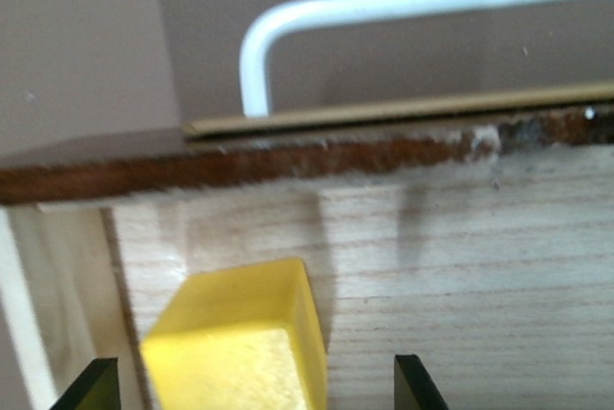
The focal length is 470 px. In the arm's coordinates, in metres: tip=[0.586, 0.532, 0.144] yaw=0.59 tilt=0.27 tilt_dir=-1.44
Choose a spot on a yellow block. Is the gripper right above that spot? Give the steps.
Yellow block: pixel (244, 367)
Where the gripper would land: (257, 364)
Gap right in the picture ≈ 0.001 m
Gap up in the picture ≈ 0.021 m
Picture right, in the arm's axes = (cos(yaw), sin(yaw)) = (cos(0.59), sin(0.59)) = (0.831, 0.556)
Picture up, in the arm's axes = (-sin(yaw), cos(yaw)) = (-0.556, 0.831)
Move = gap right × picture right + gap up × picture up = 0.001 × (0.831, 0.556) + 0.021 × (-0.556, 0.831) = (-0.011, 0.018) m
Target = tip + move = (0.586, 0.532) + (-0.011, 0.018) = (0.575, 0.550) m
Distance to move = √((-0.011)² + 0.018²) = 0.021 m
Lined up (within 0.02 m)? 0.021 ≥ 0.02, so no
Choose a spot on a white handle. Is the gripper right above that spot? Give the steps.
White handle: pixel (405, 5)
Where the gripper would land: (257, 364)
Gap right in the picture ≈ 0.058 m
Gap up in the picture ≈ 0.120 m
Picture right, in the arm's axes = (cos(yaw), sin(yaw)) = (cos(0.59), sin(0.59)) = (0.831, 0.556)
Picture up, in the arm's axes = (-sin(yaw), cos(yaw)) = (-0.556, 0.831)
Move = gap right × picture right + gap up × picture up = 0.058 × (0.831, 0.556) + 0.120 × (-0.556, 0.831) = (-0.019, 0.132) m
Target = tip + move = (0.586, 0.532) + (-0.019, 0.132) = (0.567, 0.664) m
Distance to move = √((-0.019)² + 0.132²) = 0.133 m
Lined up (within 0.02 m)? 0.133 ≥ 0.02, so no
